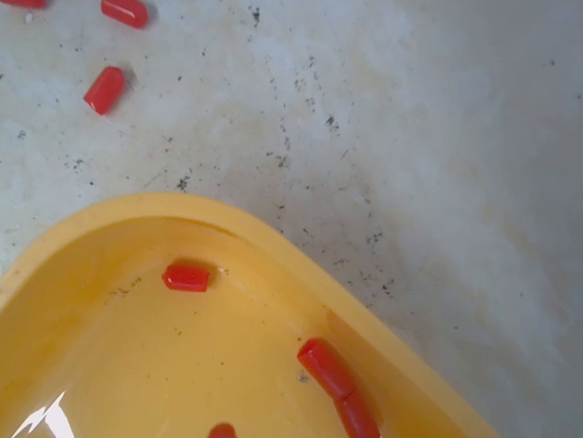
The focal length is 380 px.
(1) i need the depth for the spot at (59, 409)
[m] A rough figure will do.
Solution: 0.14
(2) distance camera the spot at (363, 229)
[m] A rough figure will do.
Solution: 0.17
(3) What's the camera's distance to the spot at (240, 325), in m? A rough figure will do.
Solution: 0.16
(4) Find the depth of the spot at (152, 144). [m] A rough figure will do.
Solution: 0.15
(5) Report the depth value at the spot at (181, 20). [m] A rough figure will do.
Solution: 0.16
